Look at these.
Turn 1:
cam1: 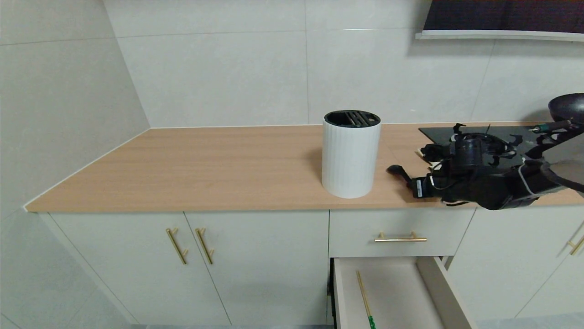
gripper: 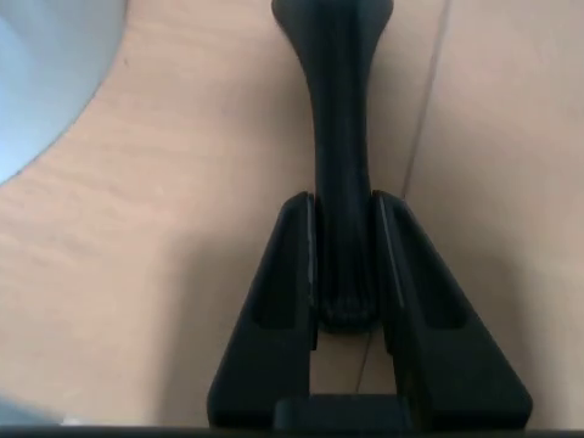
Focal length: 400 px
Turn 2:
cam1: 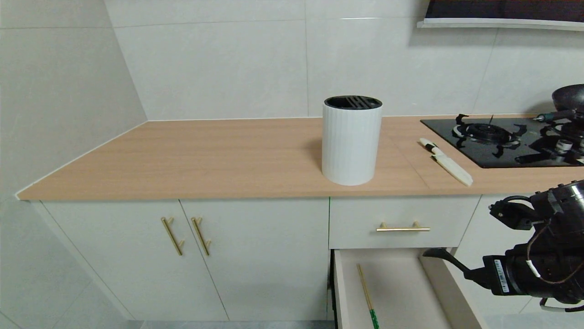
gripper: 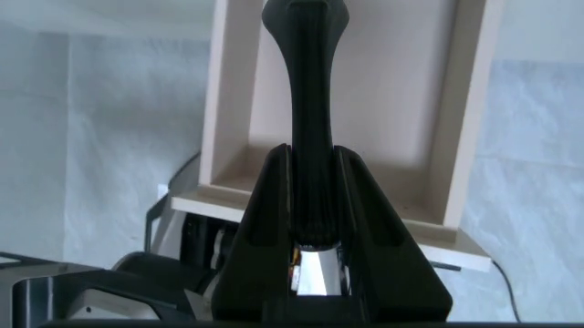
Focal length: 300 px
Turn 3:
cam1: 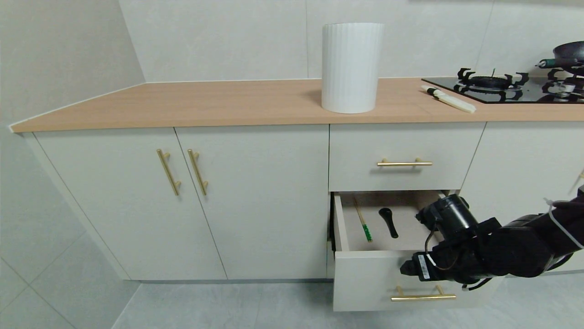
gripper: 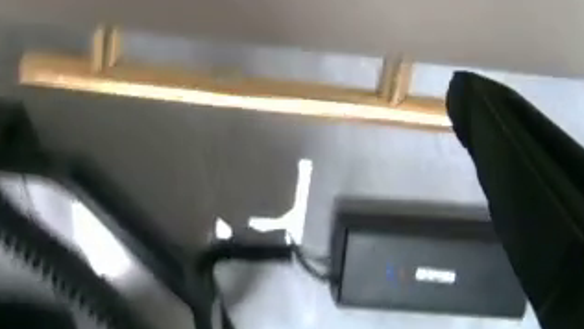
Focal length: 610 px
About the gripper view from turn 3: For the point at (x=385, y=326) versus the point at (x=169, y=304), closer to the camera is the point at (x=169, y=304).
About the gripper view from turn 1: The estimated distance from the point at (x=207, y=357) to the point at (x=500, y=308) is 10.9cm.
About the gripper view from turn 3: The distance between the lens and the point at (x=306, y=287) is 70.7cm.
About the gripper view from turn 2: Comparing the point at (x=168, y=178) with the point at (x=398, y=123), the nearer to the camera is the point at (x=398, y=123).
